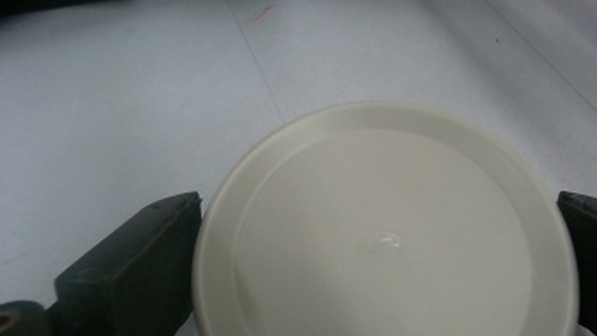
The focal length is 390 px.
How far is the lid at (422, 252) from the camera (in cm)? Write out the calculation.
Real span ≈ 7.1 cm
Opposite edges: (196, 252), (571, 252)
Span in the image = 571 - 196 = 375 px
Depth = focal length × real span / span in the image = 390 × 7.1 / 375 = 7.4 cm
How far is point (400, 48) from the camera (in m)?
0.139
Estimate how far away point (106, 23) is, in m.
0.151
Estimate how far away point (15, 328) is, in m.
0.051
